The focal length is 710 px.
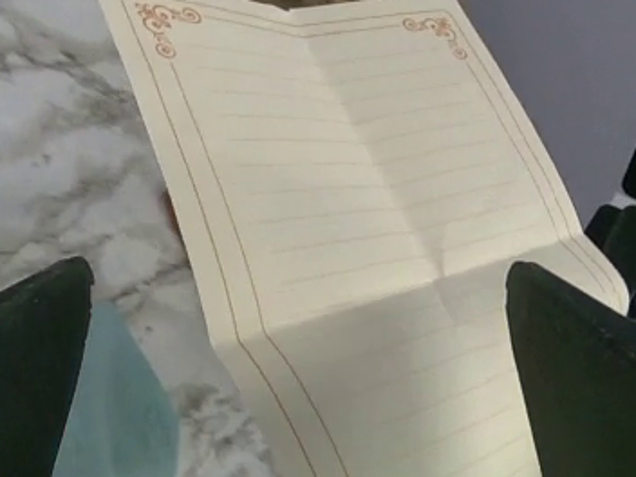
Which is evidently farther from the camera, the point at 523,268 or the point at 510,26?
the point at 510,26

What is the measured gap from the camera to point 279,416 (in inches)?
6.14

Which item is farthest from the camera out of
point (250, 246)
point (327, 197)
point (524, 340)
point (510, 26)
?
point (510, 26)

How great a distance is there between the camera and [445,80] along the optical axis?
0.235 meters

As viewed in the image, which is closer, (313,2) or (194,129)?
(194,129)

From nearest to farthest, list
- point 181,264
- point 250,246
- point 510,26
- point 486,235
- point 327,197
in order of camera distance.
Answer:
point 250,246 < point 327,197 < point 486,235 < point 181,264 < point 510,26

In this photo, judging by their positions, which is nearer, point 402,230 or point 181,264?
point 402,230

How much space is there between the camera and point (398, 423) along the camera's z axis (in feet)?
0.550

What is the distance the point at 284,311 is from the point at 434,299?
46 mm

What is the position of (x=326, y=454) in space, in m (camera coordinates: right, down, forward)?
(0.002, 0.047, 0.157)

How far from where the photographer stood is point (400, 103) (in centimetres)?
22.3

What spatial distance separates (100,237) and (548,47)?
0.550 m

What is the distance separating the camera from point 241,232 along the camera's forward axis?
0.171 m

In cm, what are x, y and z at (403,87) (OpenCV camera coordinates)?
(2.8, -4.9, 22.7)

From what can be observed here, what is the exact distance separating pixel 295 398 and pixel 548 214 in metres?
0.113

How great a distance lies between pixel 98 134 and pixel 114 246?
9.5cm

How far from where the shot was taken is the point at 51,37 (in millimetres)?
564

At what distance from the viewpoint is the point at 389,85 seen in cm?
22.5

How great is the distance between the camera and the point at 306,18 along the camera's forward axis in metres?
0.225

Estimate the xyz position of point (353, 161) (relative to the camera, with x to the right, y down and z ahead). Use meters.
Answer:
(0.010, -0.022, 0.204)

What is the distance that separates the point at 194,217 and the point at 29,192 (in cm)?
41.5

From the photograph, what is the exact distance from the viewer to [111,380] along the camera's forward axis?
0.578 m

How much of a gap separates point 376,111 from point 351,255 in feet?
0.180
